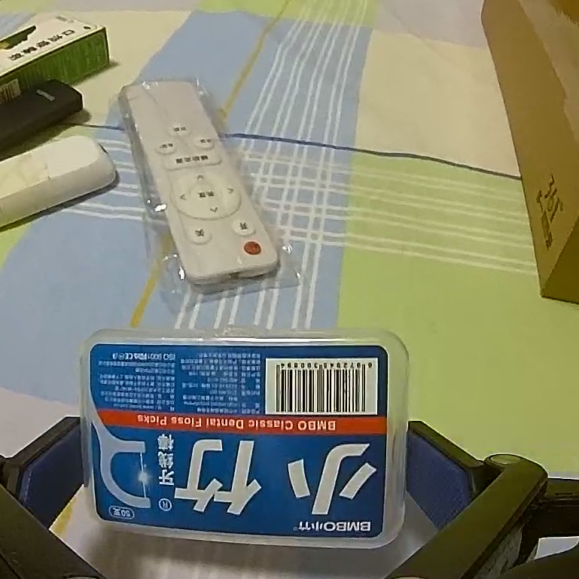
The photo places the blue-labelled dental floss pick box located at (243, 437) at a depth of 11.8 cm.
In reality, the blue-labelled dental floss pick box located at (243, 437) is 4.7 cm wide.
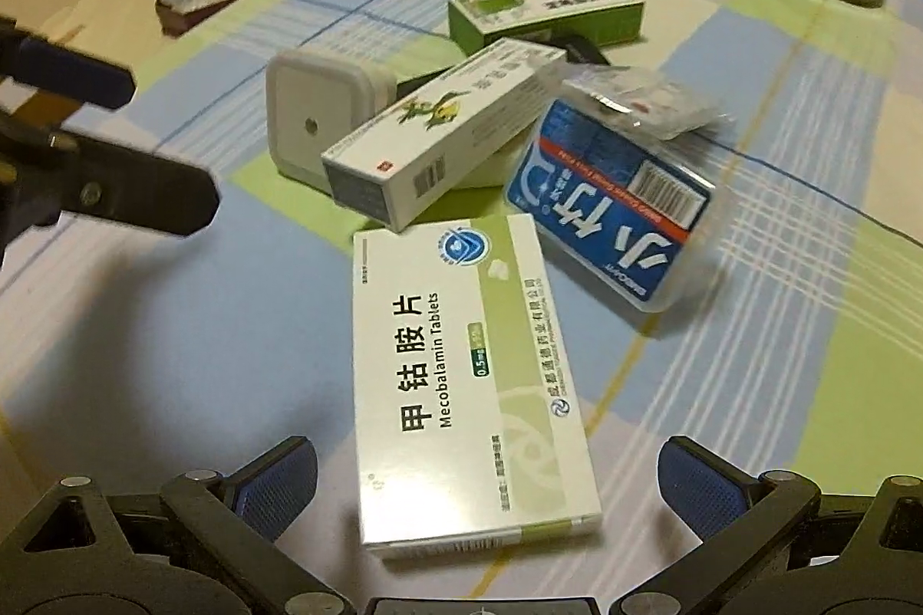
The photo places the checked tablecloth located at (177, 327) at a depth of 22.3 cm.
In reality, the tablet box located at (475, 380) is 6.9 cm wide.
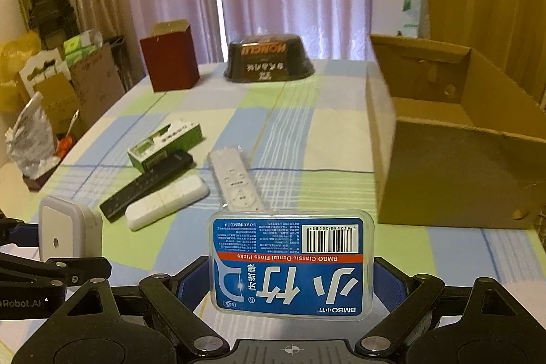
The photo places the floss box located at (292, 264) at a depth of 11.7 cm.
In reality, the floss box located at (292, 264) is 4.5 cm wide.
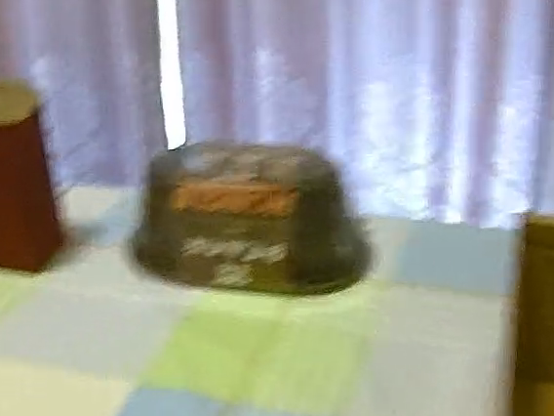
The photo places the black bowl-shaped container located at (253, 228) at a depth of 56.4 cm.
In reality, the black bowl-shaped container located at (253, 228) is 12.6 cm wide.
